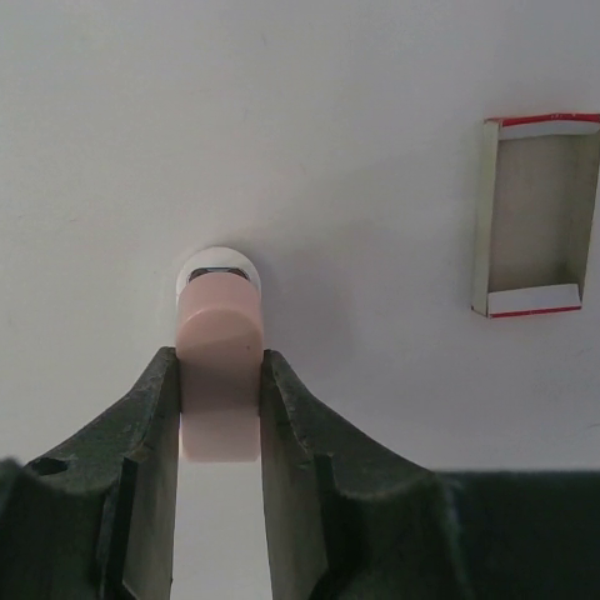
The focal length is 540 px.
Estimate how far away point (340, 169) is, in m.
0.176
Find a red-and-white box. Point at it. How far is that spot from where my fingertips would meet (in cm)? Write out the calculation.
Where the fingertips would meet: pixel (221, 362), depth: about 14.9 cm
Red-and-white box: pixel (538, 149), depth: about 18.2 cm
Forward = object depth - fingertip depth = 18.2 - 14.9 = 3.3 cm
Right of the fingertips: about 10.8 cm
Down from the fingertips: about -6.9 cm
Distance = sqrt(forward^2 + right^2 + down^2) = sqrt(3.3^2 + 10.8^2 + (-6.9)^2) = 13.2 cm
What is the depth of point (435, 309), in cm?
19.4
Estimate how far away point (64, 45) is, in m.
0.155
